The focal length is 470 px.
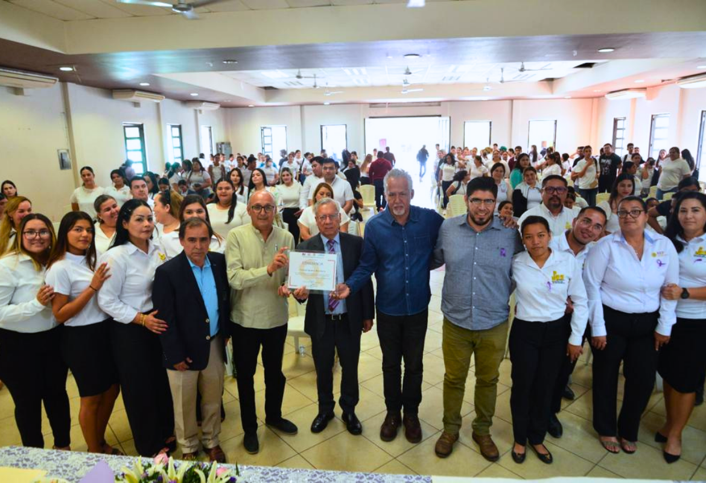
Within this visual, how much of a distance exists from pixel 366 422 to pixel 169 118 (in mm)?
13705

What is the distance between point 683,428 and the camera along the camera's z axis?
314cm

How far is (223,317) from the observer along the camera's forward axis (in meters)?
2.85

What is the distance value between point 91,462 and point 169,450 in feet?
4.35

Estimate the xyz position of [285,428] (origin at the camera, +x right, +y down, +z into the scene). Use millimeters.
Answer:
(-471, 1307, 3287)

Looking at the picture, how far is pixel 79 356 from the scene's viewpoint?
2662 mm

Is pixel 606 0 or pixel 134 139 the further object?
pixel 134 139

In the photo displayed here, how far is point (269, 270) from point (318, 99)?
52.7 feet

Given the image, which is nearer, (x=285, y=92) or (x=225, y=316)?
(x=225, y=316)

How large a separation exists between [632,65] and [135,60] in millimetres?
10611

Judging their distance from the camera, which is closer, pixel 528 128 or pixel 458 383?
pixel 458 383

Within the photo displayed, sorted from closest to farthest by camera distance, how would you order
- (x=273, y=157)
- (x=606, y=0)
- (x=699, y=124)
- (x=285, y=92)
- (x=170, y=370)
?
(x=170, y=370) < (x=606, y=0) < (x=699, y=124) < (x=285, y=92) < (x=273, y=157)

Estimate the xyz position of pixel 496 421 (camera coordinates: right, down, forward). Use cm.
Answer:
(104, 131, 341)

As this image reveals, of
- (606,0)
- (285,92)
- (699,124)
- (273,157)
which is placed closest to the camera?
(606,0)

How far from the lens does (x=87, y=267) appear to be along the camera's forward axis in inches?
106

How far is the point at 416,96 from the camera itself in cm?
1772

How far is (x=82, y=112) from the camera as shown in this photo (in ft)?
35.1

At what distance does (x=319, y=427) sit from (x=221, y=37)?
511 cm

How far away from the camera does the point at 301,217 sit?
491 cm

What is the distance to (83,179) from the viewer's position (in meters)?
6.64

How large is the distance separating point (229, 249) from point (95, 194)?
487cm

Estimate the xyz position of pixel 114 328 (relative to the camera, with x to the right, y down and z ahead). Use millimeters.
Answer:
(-1360, 495, 2684)

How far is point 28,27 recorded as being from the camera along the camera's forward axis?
232 inches
